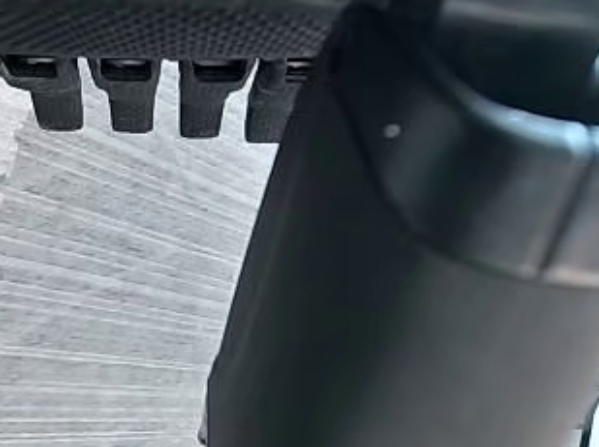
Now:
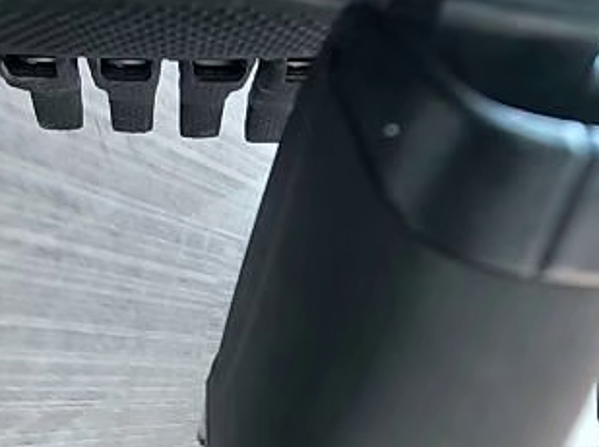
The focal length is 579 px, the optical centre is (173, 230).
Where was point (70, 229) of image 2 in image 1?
[134, 271]
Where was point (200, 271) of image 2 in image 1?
hidden
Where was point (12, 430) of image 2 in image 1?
out of view
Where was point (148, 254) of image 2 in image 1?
[204, 291]
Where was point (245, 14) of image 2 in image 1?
on the gripper
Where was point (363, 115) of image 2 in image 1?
on the gripper
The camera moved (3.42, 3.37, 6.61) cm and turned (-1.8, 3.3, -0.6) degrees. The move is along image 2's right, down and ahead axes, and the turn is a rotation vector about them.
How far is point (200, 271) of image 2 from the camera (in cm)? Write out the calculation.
Match in image 1: hidden, so can't triangulate
Depth by eye: about 101.5 cm
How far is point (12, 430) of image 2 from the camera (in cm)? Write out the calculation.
Match in image 1: out of view, so can't triangulate
Depth by eye: about 76.9 cm
